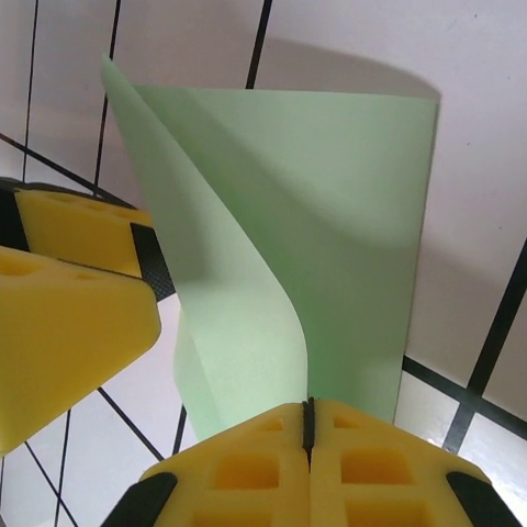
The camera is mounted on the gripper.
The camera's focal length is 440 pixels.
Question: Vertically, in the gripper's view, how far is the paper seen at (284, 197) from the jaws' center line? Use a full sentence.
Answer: Aligning the fingers with the paper seen at (284, 197), as seen in the wrist camera, takes a vertical move of 36mm up.

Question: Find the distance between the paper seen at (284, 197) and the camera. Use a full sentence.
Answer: From where the picture was taken, the paper seen at (284, 197) is about 122mm away.

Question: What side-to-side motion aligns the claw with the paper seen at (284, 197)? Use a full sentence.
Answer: Centering the tool tip on the paper seen at (284, 197) calls for a sideways translation of 7mm to the left.

